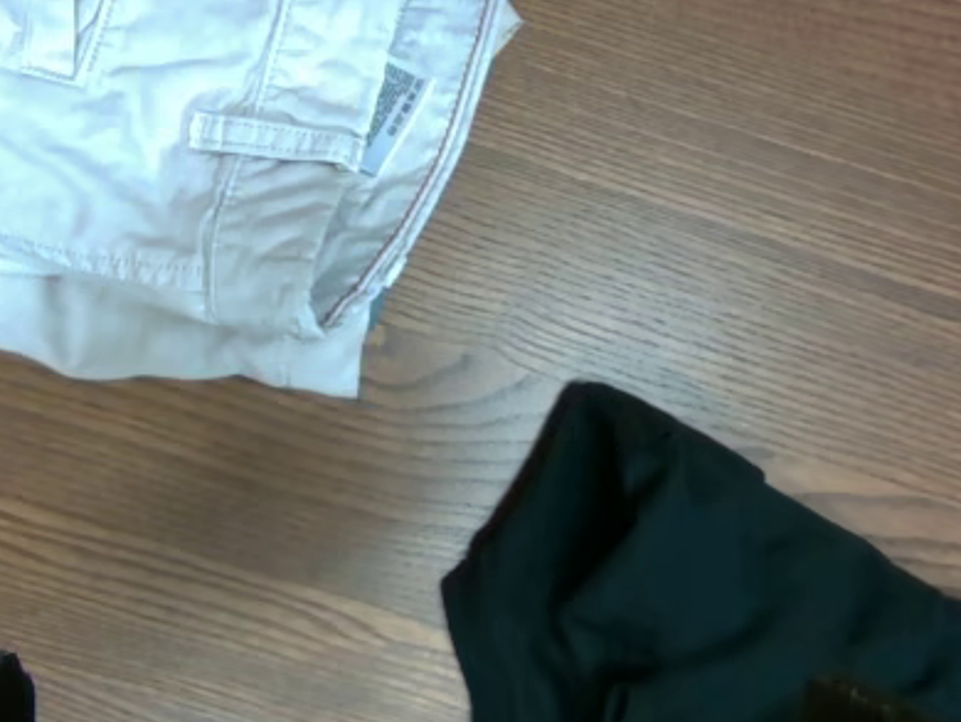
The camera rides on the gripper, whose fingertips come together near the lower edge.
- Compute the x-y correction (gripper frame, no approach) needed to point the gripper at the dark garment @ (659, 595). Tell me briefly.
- Go 10.9 centimetres right and 16.0 centimetres down.
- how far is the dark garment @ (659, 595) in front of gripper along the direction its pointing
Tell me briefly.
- Around 21.9 centimetres forward.
